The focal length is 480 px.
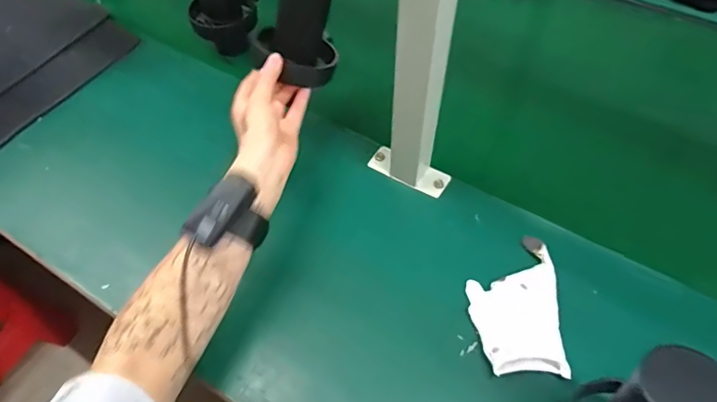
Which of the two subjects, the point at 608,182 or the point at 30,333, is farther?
the point at 608,182

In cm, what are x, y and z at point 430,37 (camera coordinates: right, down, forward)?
(6.2, -14.2, 41.4)

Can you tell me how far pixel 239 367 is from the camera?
478mm

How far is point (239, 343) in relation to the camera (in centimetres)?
49.0

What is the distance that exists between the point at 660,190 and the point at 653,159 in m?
0.078

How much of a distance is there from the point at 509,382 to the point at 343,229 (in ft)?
0.775

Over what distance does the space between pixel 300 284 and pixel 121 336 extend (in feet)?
0.626

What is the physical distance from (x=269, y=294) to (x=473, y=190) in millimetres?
274

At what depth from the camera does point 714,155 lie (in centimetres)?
105.8

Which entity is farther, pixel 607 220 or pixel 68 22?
pixel 607 220

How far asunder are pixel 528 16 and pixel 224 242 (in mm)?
764

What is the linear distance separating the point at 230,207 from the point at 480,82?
0.822m

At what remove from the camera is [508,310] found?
1.557 ft

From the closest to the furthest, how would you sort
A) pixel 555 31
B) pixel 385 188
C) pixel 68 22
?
pixel 385 188
pixel 68 22
pixel 555 31

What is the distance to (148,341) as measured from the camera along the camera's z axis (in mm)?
387

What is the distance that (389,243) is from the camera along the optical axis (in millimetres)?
549

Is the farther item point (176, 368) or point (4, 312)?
point (4, 312)

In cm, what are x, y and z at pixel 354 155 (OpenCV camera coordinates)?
(-0.5, -5.7, 60.8)

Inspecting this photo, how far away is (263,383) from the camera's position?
458mm

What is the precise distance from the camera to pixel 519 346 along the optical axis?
449 mm

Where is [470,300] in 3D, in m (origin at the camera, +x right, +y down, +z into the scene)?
(0.116, 0.103, 0.497)

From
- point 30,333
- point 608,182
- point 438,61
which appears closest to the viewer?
point 438,61

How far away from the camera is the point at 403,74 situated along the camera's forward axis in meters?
0.457
